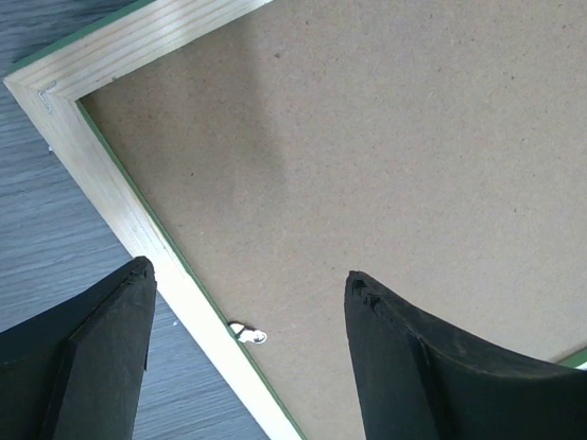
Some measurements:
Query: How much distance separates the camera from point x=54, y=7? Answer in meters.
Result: Approximately 0.140 meters.
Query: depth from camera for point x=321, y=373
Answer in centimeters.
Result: That's 26.4 centimeters.
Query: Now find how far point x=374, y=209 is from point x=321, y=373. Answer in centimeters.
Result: Somewhere around 10.6 centimeters.
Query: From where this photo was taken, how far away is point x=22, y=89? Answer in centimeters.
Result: Depth: 14.1 centimeters.
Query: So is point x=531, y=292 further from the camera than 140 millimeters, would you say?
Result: yes
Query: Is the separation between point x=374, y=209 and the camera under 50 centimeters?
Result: yes
